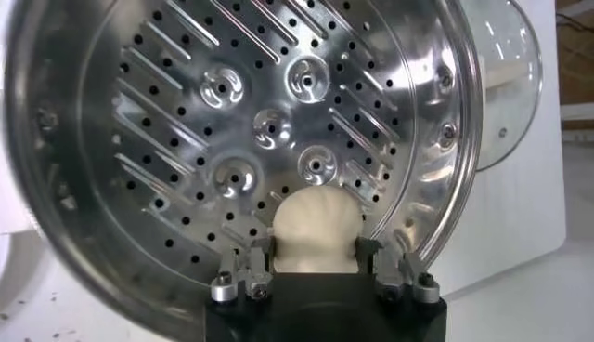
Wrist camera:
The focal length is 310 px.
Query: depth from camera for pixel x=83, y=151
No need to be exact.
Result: The camera is 8 inches from pixel x=83, y=151.
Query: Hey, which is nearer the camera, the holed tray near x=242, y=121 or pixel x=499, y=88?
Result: That would be the holed tray near x=242, y=121.
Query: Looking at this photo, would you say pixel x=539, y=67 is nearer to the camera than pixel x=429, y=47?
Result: no
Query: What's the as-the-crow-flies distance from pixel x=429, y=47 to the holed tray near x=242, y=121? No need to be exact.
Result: Close to 6 inches.
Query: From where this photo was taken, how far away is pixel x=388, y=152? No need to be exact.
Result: It's roughly 12 inches from the lens.
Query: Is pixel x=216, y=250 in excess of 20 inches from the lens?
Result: no
